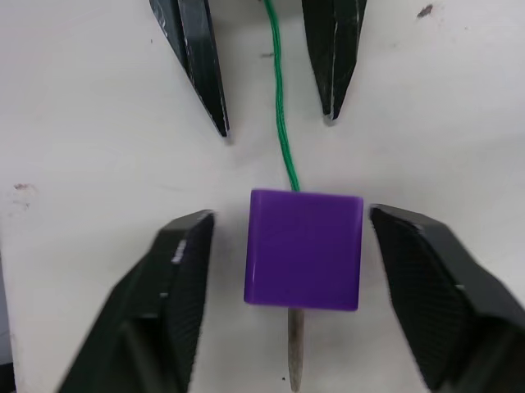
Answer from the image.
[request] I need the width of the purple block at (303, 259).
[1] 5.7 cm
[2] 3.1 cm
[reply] [2] 3.1 cm
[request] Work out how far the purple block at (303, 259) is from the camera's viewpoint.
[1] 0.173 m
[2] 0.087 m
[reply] [2] 0.087 m
